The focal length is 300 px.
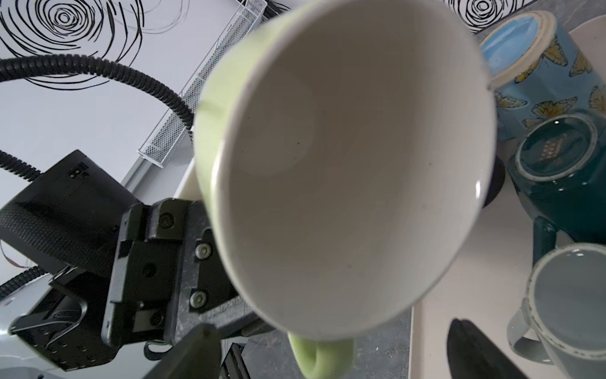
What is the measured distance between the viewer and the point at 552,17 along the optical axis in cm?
22.6

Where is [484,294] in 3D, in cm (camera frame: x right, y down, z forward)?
(17.8, 9.6, 28.9)

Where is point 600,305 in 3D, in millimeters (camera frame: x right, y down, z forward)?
(140, 51, 133)

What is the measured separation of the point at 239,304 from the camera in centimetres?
14.4

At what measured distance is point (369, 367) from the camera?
37.8cm

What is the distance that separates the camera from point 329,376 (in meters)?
0.104

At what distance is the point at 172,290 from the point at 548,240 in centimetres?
22.7

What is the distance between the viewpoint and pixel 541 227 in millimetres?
185

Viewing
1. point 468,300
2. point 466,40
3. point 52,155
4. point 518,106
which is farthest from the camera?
point 52,155

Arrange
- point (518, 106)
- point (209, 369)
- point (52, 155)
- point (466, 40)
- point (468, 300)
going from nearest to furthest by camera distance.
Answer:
1. point (466, 40)
2. point (209, 369)
3. point (518, 106)
4. point (468, 300)
5. point (52, 155)

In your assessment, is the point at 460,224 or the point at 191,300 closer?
the point at 460,224

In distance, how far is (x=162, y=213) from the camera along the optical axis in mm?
164

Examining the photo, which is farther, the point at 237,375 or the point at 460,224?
the point at 237,375

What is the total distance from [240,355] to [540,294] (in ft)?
2.279

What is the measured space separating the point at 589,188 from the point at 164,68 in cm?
81.4

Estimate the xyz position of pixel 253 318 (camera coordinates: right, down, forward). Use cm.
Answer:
(-2.1, 5.3, 14.3)

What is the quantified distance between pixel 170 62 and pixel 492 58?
2.356ft

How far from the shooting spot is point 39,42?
0.667m

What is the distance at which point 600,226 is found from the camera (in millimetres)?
160

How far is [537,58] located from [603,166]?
118 mm

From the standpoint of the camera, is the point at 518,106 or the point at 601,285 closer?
the point at 601,285

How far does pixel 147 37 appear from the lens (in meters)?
0.733

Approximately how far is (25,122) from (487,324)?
2.819 feet
